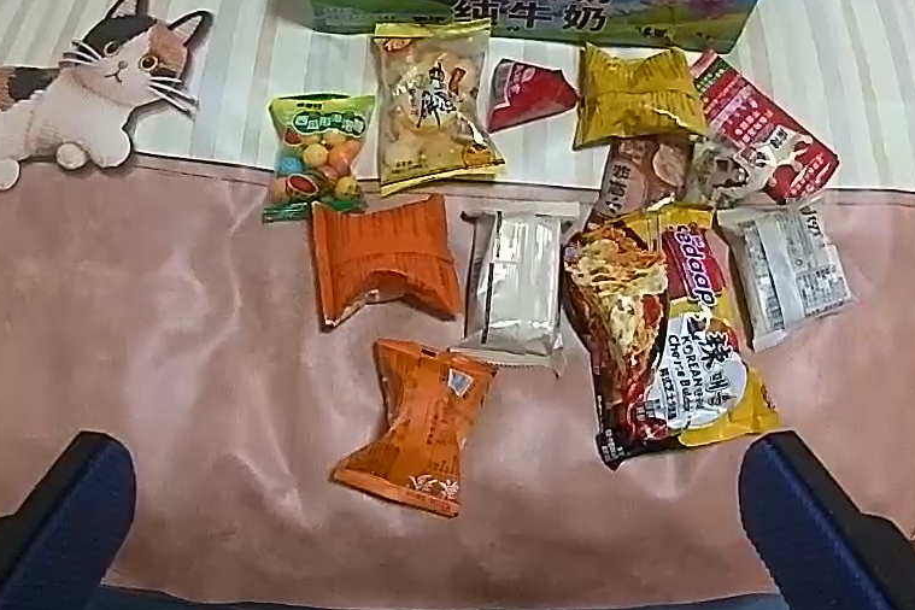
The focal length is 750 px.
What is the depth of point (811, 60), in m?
0.56
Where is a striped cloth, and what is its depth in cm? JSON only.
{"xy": [866, 40], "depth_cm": 56.4}
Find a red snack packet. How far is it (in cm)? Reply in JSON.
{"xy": [525, 94], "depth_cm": 55.3}
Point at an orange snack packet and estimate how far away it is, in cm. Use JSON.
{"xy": [411, 464], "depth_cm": 46.1}
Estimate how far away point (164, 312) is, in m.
0.50
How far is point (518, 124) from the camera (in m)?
0.56
